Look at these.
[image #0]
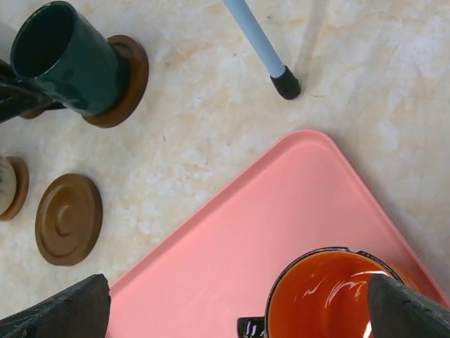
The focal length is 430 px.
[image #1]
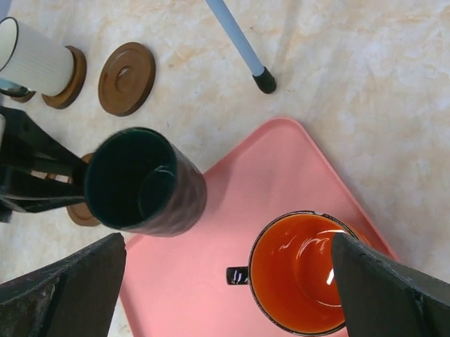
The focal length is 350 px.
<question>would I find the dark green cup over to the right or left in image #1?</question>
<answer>Left</answer>
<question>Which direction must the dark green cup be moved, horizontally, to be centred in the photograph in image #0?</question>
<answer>Right</answer>
